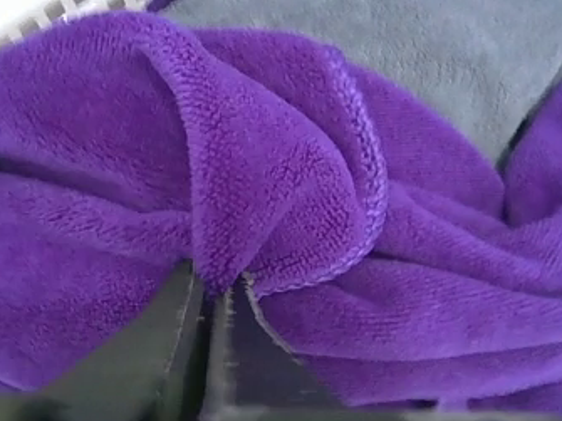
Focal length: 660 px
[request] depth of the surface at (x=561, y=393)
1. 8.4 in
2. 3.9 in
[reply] 1
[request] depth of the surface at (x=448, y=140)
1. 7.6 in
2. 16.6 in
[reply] 1
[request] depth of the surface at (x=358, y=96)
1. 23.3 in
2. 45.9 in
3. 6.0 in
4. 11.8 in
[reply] 3
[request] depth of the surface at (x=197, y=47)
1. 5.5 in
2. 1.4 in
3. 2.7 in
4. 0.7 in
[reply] 1
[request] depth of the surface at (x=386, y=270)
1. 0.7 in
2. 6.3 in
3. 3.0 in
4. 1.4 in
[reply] 2
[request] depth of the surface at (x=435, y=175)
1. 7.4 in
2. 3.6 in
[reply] 1
